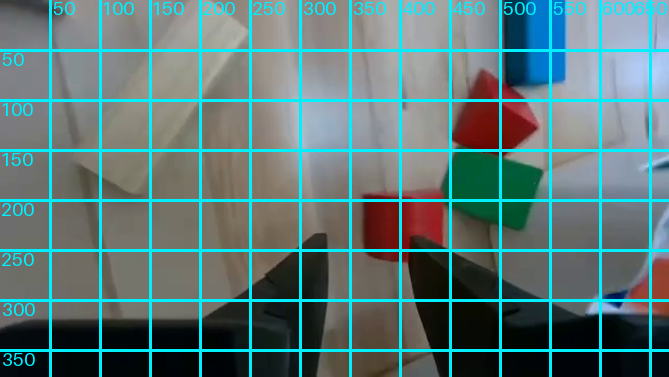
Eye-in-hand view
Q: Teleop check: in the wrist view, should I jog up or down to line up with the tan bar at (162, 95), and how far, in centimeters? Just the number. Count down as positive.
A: -4.5
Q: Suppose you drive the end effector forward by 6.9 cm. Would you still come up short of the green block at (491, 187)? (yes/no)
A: No
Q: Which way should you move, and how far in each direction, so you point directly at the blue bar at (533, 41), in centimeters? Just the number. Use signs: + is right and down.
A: [8.2, -6.6]
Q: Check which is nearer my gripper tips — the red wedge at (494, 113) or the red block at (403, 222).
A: red block
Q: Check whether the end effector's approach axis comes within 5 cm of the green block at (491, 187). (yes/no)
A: No
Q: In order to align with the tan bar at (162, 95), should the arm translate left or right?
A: left
